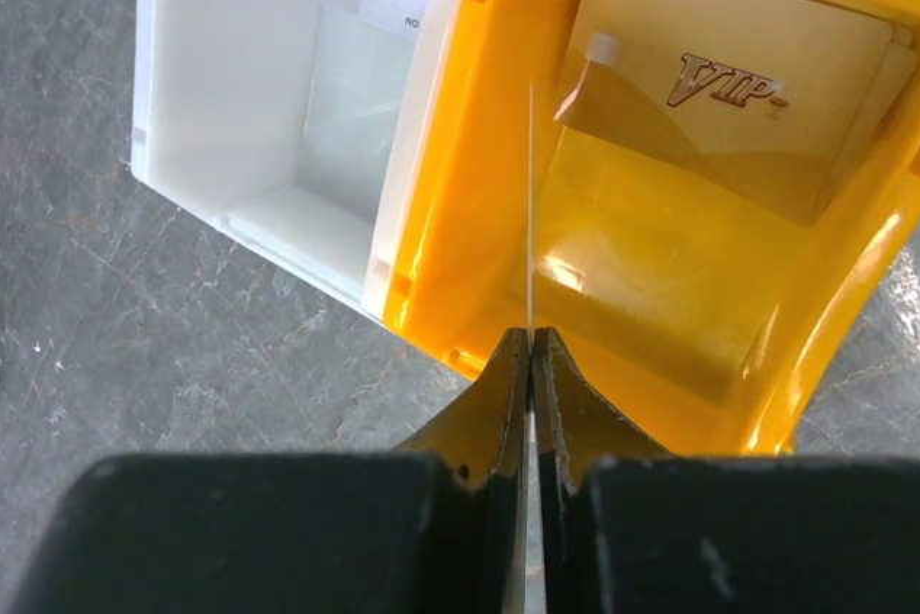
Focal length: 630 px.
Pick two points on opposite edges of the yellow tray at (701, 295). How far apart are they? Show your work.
Physical size ≈ 11.8 cm
Edges: (438, 98), (909, 234)
Apparent size = sqrt((909 - 438)^2 + (234 - 98)^2) = 490 px
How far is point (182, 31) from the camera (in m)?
0.214
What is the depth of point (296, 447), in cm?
36.9
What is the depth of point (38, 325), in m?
0.455
